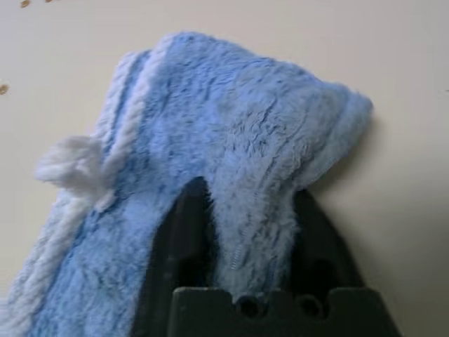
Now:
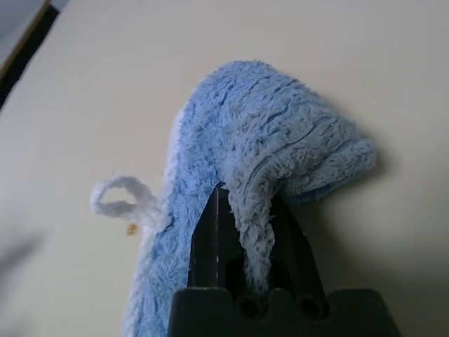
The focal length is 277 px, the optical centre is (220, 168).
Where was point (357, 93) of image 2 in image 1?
out of view
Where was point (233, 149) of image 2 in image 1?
moved
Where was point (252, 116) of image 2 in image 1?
moved
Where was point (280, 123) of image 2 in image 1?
moved
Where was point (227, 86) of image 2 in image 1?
moved
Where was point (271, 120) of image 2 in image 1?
moved
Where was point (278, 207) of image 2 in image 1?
on the gripper
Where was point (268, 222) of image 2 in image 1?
on the gripper
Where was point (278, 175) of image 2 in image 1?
moved
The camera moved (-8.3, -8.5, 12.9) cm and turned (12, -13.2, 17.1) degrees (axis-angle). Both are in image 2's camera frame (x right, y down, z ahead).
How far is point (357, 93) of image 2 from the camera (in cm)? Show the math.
Match in image 1: out of view, so can't triangulate
Estimated depth ≈ 12.5 cm
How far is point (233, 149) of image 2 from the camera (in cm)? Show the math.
Match in image 1: it moved, so can't triangulate
Estimated depth ≈ 11.2 cm
